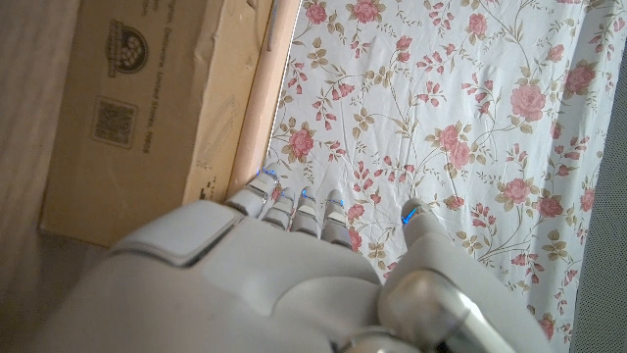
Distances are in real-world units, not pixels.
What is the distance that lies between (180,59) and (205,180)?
57 mm

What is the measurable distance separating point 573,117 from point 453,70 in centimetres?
33.7

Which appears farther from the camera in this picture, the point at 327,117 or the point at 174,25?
the point at 327,117

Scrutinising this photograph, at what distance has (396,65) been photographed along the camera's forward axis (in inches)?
21.09

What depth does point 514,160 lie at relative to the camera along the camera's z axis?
1.764ft

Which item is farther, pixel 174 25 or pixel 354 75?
pixel 354 75

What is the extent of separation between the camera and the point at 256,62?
0.16 metres

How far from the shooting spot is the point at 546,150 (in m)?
0.55

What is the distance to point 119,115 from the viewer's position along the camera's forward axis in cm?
10.4

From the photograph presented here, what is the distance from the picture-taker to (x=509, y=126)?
53.9 cm

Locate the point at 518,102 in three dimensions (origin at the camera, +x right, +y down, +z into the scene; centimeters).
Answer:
(49.8, -18.7, 54.0)

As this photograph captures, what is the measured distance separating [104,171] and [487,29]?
30.34 inches

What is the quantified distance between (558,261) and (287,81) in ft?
2.58

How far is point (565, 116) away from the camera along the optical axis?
56.8 cm

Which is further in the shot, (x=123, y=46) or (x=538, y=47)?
(x=538, y=47)

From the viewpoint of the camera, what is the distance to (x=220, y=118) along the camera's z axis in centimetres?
12.5

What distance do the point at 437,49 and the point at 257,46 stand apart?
1.829ft

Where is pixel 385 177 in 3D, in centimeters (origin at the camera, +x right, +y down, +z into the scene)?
(16.6, -1.4, 53.4)

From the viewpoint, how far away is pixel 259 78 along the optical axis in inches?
6.63

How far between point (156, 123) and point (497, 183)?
0.68 metres

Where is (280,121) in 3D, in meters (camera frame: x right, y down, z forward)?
(-0.088, -0.138, 0.518)
